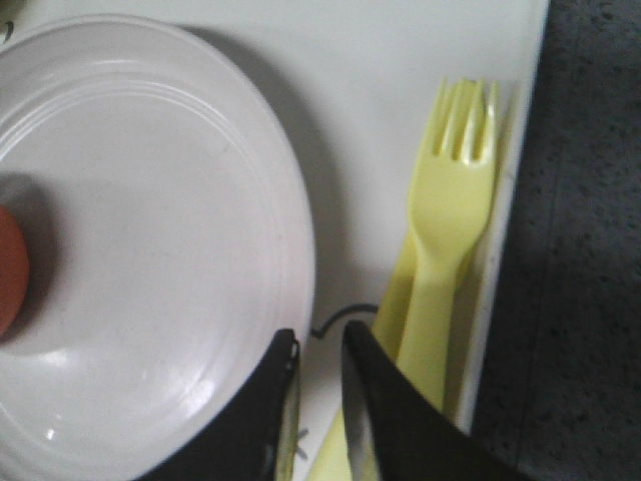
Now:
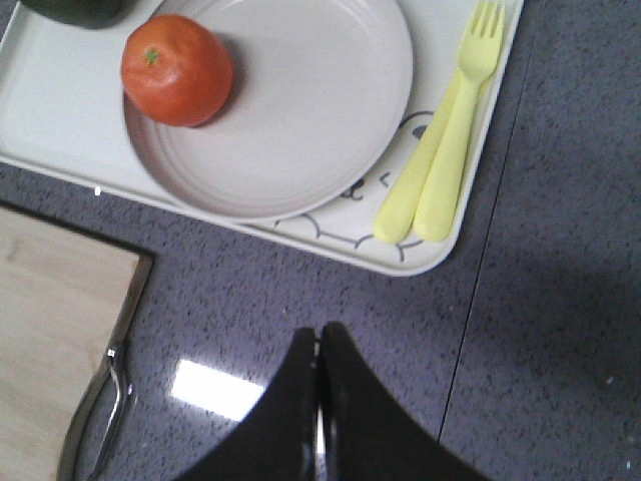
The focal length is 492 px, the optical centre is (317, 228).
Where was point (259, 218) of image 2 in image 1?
out of view
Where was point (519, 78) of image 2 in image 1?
[540, 232]
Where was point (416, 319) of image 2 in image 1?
out of view
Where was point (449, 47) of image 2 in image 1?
[395, 179]
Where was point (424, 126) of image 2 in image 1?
hidden
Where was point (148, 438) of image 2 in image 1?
out of view
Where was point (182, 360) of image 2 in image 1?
out of view
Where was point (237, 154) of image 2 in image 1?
[52, 397]
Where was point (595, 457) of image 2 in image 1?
out of view
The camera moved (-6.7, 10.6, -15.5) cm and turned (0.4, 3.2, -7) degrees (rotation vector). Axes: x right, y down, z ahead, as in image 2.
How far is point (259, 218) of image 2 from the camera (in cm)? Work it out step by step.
In image 1: out of view, so can't triangulate
Depth ~ 31.8 cm
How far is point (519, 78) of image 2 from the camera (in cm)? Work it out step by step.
In image 1: (540, 232)
Lens distortion: small
With the camera's turn undone = (540, 232) rotated by (-0.4, -3.2, 7) degrees = (505, 260)
Disparity in y = 260 - 78 = 182 px
Pixels from centre = 260 - 228 = 32 px
Depth = (focal length * move down - pixels from centre * move ahead) / disparity = (492 * 10.6 - 32 * (-15.5)) / 182 = (5215.2 - (-496)) / 182 = 5711.2 / 182 = 31.4 cm
